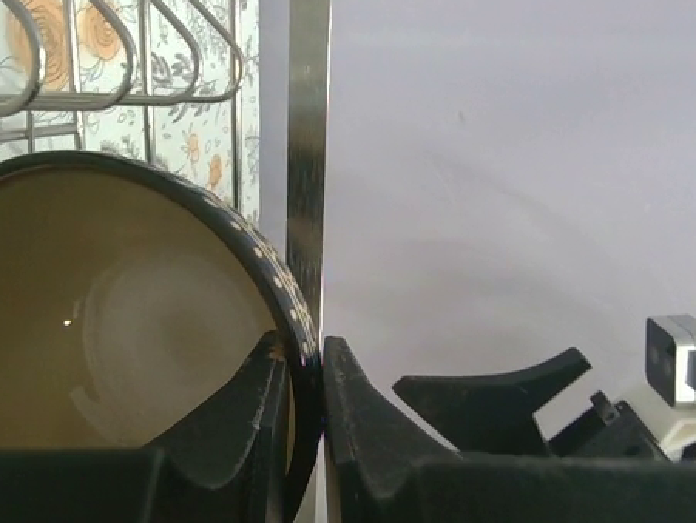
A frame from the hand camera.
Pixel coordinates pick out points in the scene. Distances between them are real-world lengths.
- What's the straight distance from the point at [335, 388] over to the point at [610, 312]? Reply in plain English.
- The estimated distance from the point at [610, 312] to the point at [335, 388] is 46.5 cm.
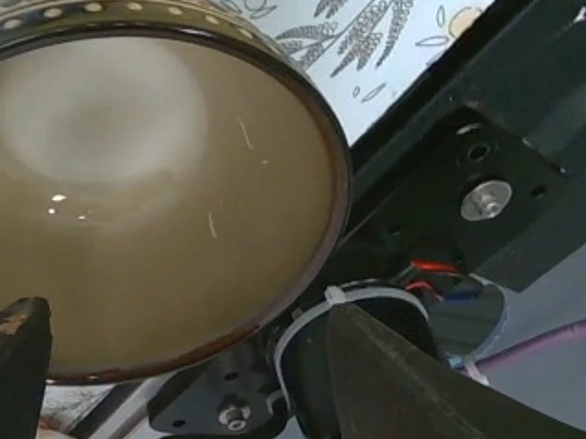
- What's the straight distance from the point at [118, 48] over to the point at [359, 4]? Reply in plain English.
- The estimated distance from the point at [359, 4] to the point at [118, 48] is 7.0 cm.
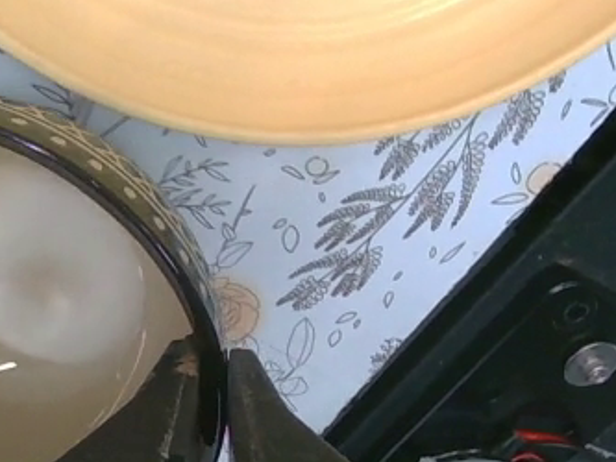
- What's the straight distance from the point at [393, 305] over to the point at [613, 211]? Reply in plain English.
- The estimated distance from the point at [613, 211] to the point at [393, 305] is 7.2 cm.
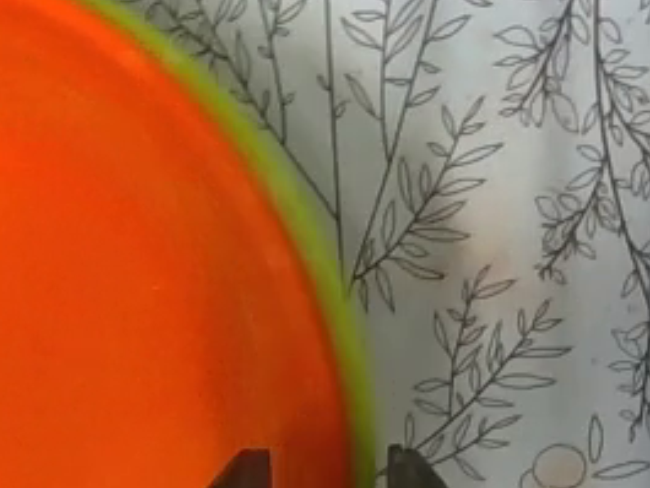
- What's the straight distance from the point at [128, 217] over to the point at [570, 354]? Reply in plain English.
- The estimated distance from the point at [570, 354] to the point at [128, 217] is 8.1 cm.
